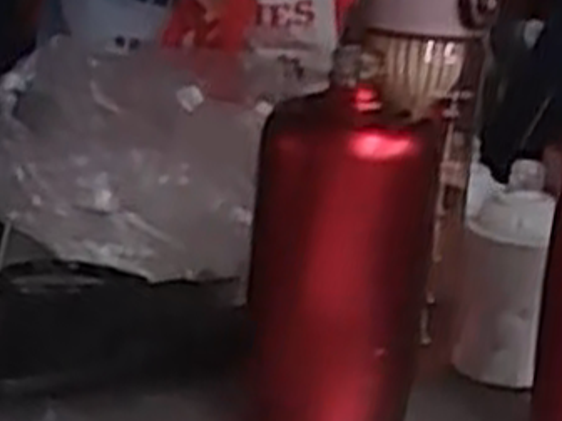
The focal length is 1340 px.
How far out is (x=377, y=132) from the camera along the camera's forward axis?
595 mm

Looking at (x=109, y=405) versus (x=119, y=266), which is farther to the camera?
(x=119, y=266)

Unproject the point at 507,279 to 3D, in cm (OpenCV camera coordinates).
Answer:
(12.1, 3.7, 72.4)

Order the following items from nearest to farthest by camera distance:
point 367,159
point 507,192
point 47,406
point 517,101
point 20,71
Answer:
point 367,159
point 47,406
point 507,192
point 20,71
point 517,101

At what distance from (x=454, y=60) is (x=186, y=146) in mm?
228

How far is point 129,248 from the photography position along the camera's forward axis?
0.842 meters

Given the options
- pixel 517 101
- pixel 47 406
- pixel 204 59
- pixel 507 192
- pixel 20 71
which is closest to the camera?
pixel 47 406

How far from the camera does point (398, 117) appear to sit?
0.595 metres

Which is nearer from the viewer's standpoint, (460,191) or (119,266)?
(460,191)

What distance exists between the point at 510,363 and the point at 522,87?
51.0 cm

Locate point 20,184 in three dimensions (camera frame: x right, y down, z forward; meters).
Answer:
(-0.159, -0.016, 0.818)

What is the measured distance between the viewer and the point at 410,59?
0.693 meters

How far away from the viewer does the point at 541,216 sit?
28.78 inches

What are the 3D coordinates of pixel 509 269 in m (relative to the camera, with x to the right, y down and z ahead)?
(0.122, 0.032, 0.723)

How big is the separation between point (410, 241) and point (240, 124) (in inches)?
9.42

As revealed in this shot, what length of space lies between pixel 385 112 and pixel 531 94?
0.614 m

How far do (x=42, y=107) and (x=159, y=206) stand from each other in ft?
0.316

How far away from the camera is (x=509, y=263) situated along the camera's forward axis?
0.724 metres

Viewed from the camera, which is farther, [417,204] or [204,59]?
[204,59]

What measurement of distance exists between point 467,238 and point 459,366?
74mm

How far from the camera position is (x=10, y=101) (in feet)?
2.699

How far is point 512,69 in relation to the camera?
1207 mm

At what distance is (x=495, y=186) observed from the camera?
2.511 feet
